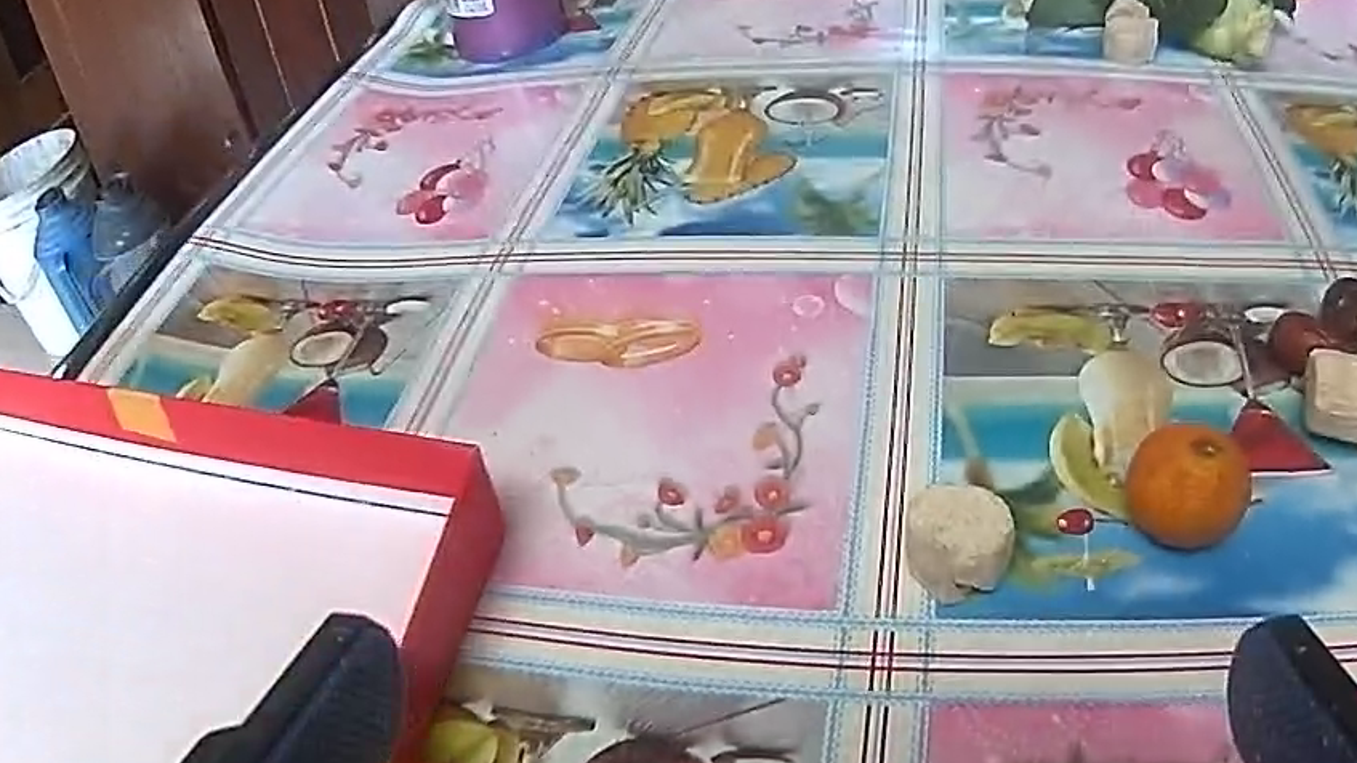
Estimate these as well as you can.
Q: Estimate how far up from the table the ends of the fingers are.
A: ~8 cm
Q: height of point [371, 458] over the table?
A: ~2 cm
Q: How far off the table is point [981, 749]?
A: ~0 cm
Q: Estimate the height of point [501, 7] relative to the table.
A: ~3 cm
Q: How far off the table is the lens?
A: ~20 cm
